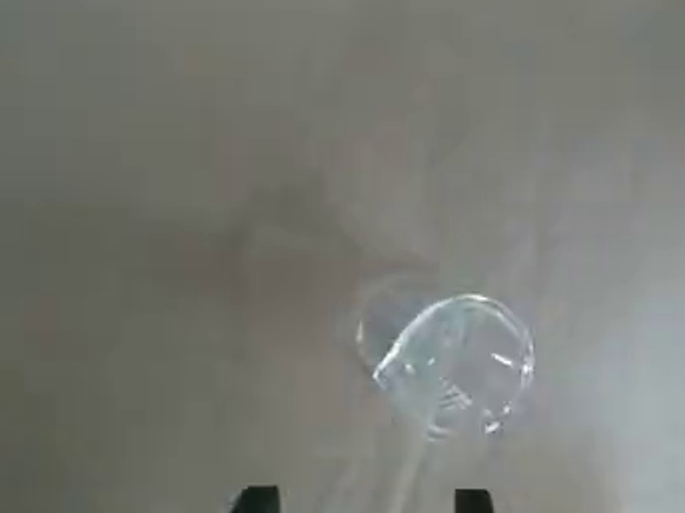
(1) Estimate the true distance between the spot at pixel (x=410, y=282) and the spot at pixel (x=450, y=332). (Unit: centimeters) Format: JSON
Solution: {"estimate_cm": 2.5}
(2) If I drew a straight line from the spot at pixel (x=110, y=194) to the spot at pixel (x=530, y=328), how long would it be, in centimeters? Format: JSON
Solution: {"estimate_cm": 16.4}
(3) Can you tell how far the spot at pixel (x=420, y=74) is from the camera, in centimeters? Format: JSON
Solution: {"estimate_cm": 27.9}
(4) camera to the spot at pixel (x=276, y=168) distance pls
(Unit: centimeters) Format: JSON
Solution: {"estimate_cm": 27.5}
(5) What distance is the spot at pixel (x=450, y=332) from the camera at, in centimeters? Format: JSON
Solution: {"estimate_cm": 29.5}
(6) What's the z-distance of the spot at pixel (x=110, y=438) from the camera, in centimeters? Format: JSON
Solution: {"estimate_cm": 27.9}
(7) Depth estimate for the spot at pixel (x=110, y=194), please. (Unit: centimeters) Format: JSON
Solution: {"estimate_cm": 26.5}
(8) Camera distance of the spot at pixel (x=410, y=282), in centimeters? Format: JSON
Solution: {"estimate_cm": 29.1}
